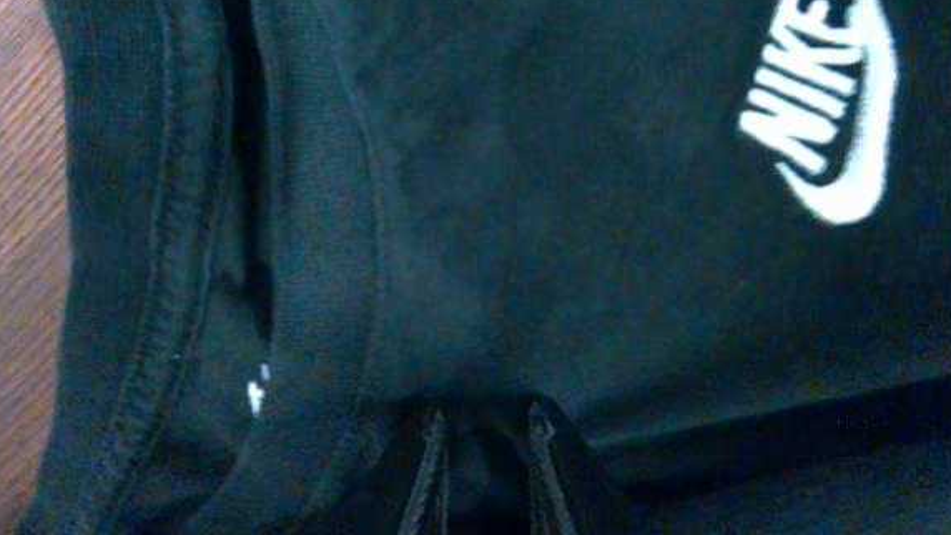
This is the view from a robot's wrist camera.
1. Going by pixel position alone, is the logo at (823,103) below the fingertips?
no
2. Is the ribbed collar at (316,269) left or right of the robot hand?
left
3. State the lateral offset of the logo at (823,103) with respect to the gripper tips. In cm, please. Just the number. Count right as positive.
6.5
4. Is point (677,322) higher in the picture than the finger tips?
yes
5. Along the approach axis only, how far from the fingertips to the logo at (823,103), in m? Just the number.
0.034
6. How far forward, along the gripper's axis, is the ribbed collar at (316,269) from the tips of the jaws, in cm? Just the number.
2.6
